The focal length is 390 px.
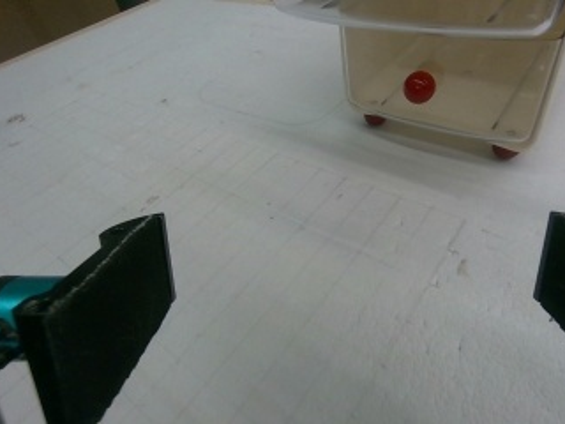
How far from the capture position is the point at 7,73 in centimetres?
51.1

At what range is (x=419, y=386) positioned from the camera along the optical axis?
14.7 cm

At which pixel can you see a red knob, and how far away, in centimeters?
[419, 85], 20.0 centimeters

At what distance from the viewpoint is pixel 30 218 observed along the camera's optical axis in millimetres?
276

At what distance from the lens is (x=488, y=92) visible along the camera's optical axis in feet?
0.662

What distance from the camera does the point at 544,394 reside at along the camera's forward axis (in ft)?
0.444

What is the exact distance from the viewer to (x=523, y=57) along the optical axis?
0.179m

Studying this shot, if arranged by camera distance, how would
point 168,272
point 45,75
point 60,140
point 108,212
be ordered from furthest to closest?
1. point 45,75
2. point 60,140
3. point 108,212
4. point 168,272

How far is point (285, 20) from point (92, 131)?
0.268 m

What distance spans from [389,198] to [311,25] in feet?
1.013

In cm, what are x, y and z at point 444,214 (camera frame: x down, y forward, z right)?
(0.1, 20.6, 9.0)

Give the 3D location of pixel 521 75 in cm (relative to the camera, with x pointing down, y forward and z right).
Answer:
(-6.9, 18.5, 12.1)

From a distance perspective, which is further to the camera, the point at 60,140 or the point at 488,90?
the point at 60,140

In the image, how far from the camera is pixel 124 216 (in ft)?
0.845

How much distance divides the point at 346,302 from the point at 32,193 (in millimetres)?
252

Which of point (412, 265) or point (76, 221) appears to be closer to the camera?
point (412, 265)

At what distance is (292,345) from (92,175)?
214mm

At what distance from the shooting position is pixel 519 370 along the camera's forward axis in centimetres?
14.3
